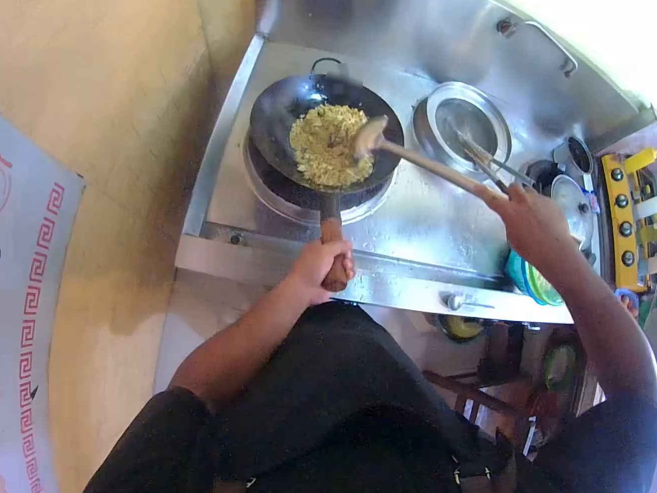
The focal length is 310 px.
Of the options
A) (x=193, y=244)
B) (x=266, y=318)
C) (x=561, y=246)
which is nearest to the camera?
(x=561, y=246)

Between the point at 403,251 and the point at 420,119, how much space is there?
1.286 feet

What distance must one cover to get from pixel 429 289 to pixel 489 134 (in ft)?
1.75

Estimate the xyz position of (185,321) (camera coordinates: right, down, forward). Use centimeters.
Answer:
(-52.6, 28.3, 104.1)

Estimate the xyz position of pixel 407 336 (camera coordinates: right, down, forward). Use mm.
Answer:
(399, 456, 1482)

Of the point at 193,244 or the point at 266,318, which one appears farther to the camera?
the point at 193,244

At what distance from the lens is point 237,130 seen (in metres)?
0.75

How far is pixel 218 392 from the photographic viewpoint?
1.118ft

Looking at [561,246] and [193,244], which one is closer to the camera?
[561,246]

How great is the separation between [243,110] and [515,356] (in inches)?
61.69

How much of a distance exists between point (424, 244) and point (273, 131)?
46.8 cm

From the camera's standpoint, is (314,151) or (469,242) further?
(469,242)

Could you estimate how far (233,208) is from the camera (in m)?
0.73

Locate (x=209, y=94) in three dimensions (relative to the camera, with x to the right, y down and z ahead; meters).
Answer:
(-0.512, -0.656, 1.153)

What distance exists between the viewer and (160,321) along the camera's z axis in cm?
116.5

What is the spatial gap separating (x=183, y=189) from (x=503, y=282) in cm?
122.6

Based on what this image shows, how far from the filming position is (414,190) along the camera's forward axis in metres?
0.79

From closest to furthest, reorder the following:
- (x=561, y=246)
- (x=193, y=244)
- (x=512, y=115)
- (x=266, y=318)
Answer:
(x=561, y=246) < (x=266, y=318) < (x=193, y=244) < (x=512, y=115)

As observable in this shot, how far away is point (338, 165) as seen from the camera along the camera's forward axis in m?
0.68

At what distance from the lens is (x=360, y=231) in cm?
76.9

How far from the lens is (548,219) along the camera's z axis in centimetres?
30.1

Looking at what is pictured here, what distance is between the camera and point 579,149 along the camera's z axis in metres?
0.89

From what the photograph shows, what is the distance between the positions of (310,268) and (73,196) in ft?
1.77
